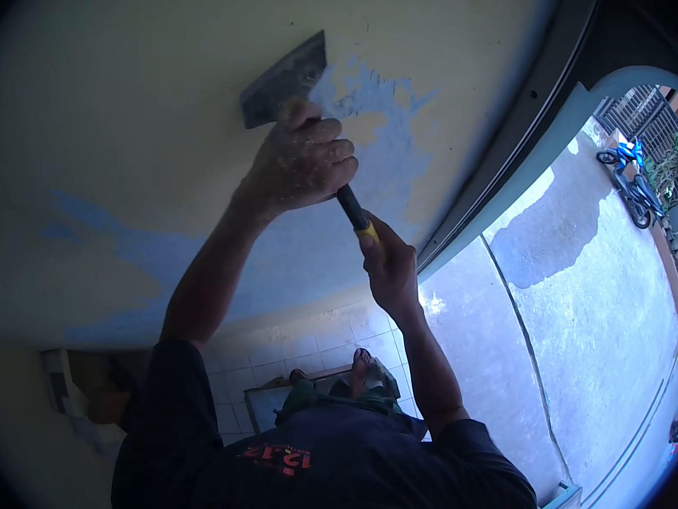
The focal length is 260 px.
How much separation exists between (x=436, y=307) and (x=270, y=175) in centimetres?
228.3

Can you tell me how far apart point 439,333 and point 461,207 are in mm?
1865

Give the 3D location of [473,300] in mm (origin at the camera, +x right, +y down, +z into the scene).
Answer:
(1308, 451, 2264)

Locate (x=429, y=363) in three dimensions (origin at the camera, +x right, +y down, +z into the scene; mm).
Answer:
(131, 158, 338)

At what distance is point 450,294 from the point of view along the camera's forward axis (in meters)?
2.30

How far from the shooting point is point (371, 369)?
139.6 cm

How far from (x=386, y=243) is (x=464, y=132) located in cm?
24.1

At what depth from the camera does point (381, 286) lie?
0.32 m

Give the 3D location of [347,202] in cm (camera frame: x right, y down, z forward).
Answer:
(0.9, -5.4, 27.1)

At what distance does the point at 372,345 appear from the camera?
2.13 metres

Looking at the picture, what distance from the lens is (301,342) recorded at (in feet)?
7.03

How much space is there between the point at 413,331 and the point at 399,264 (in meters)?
0.10

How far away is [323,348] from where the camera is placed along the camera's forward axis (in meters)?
2.11

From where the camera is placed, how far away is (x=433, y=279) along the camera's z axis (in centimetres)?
236.9

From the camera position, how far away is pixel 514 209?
2.79m

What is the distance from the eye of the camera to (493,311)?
2213 mm
